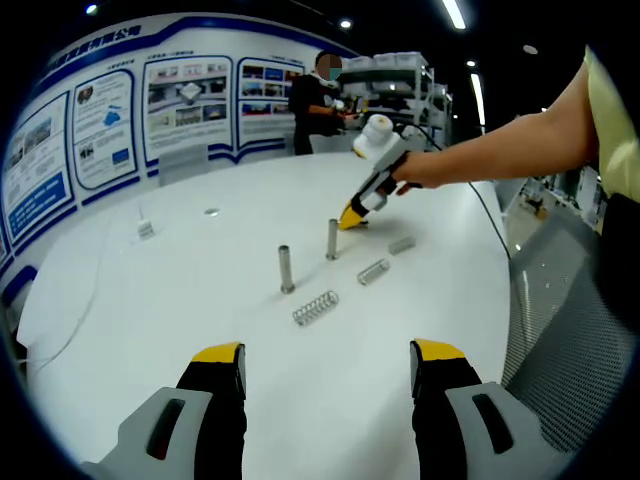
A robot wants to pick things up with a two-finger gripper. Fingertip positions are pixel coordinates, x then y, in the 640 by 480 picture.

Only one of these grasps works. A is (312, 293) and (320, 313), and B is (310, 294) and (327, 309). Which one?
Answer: B

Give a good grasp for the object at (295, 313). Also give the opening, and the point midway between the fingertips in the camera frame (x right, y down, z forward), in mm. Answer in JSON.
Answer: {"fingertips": [[305, 298], [322, 311]], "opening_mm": 27, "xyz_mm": [-11, 65, 226]}

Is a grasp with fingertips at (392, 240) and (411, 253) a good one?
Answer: Yes

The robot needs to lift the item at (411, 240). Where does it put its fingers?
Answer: [[392, 240], [411, 252]]

